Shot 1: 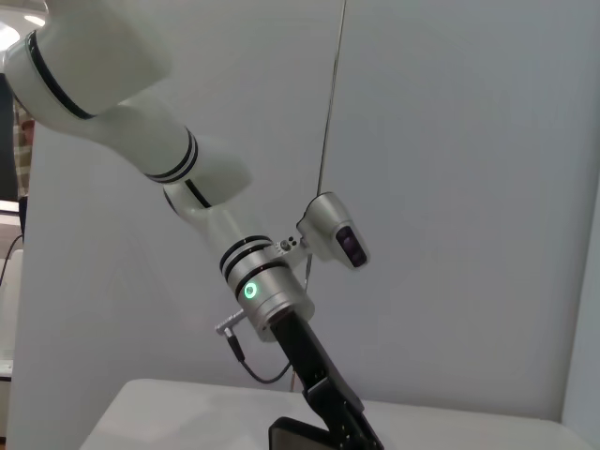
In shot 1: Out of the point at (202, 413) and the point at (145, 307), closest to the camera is the point at (202, 413).
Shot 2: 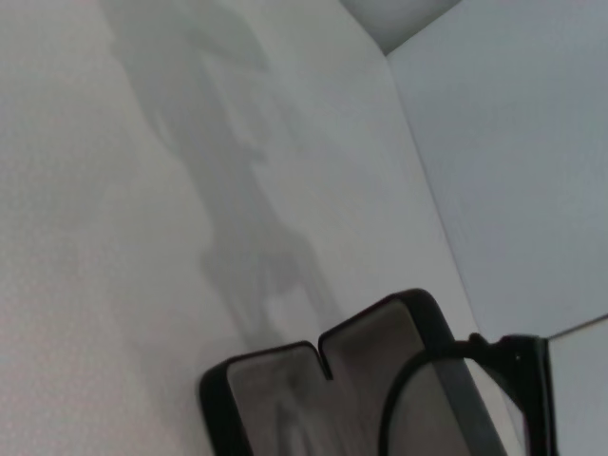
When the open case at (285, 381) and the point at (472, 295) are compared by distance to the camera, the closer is the open case at (285, 381).
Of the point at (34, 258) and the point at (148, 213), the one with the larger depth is the point at (148, 213).
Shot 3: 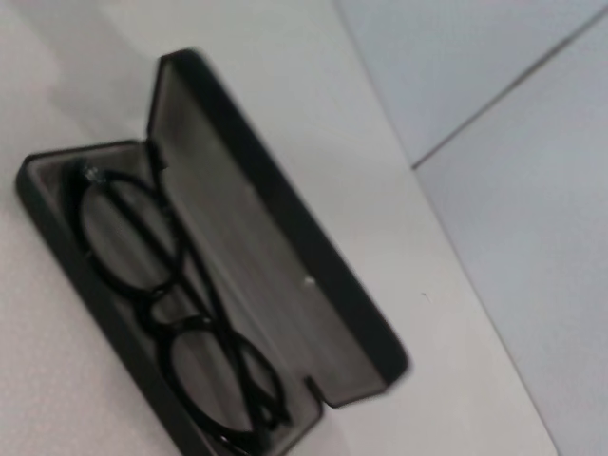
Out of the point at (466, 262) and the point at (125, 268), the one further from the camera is the point at (466, 262).
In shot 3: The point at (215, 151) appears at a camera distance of 22.5 cm.
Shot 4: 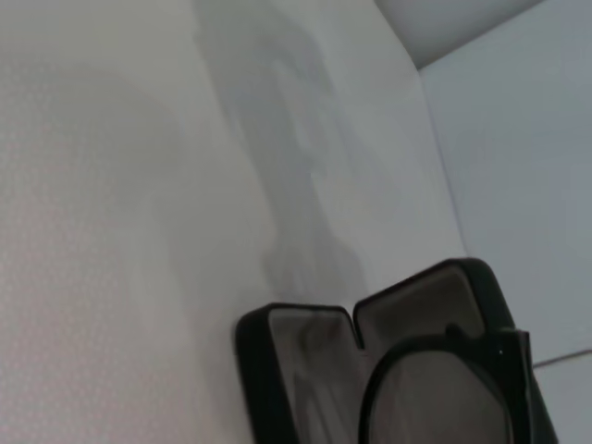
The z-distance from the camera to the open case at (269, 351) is 18.5 cm.
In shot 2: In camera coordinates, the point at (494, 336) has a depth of 49.4 cm.
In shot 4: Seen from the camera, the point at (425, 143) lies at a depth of 56.7 cm.
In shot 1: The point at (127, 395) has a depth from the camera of 67.4 cm.
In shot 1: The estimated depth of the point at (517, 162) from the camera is 76.5 cm.
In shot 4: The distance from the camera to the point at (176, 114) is 21.0 cm.
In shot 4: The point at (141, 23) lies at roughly 21.2 cm from the camera.
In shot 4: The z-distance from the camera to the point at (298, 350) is 19.6 cm.
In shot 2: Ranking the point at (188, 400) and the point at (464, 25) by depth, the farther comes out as the point at (464, 25).
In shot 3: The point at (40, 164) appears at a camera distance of 23.0 cm.
